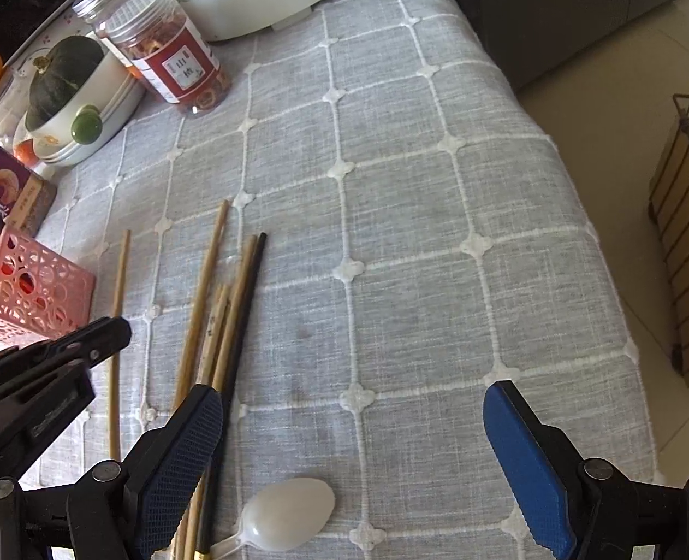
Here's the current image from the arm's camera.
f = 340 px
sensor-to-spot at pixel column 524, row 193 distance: 206 mm.
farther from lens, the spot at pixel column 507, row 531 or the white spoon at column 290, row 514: The white spoon at column 290, row 514.
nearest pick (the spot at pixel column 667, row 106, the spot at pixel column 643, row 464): The spot at pixel column 643, row 464.
